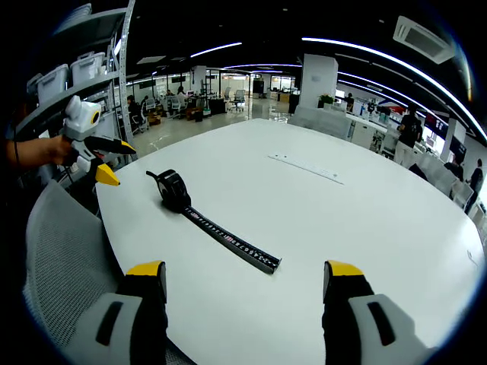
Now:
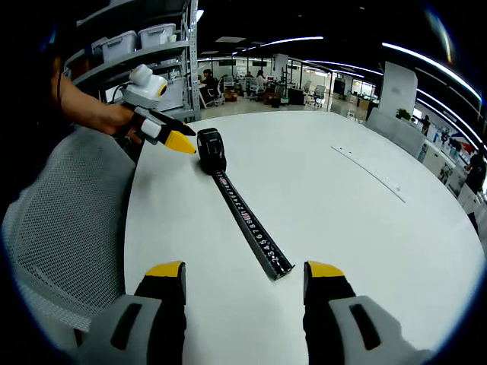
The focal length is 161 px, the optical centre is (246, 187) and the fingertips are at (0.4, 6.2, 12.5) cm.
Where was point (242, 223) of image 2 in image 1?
[229, 245]
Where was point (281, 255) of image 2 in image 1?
[268, 256]
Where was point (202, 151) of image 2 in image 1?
[167, 194]
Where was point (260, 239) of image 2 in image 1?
[248, 251]
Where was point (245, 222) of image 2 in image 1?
[231, 243]
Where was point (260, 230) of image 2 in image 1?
[244, 244]
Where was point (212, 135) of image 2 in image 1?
[174, 177]
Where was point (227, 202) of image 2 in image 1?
[207, 232]
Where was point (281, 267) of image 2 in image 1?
[273, 263]
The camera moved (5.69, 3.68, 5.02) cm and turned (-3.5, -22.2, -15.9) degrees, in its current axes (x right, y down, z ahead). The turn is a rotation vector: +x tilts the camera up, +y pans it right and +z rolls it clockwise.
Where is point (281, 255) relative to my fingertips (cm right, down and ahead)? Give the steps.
Match in image 1: (268, 256)
Lens distortion: too large to triangulate
Depth by eye ≈ 18.3 cm
Right of the camera ≈ 4.3 cm
Down from the camera ≈ 8.4 cm
Offset = (right, down, depth) − fingertips = (4.3, 8.4, 18.3) − (0.4, 6.2, 12.5) = (3.9, 2.2, 5.8) cm
Is that point where the fingertips would close? no
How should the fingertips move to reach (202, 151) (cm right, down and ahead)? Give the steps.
Match in image 1: (167, 194)
Lens distortion: too large to triangulate
Depth by eye ≈ 31.9 cm
Right of the camera ≈ -9.1 cm
Down from the camera ≈ -7.5 cm
Offset = (right, down, depth) − fingertips = (-9.1, -7.5, 31.9) − (0.4, 6.2, 12.5) = (-9.5, -13.7, 19.4) cm
Is that point where the fingertips would close? no
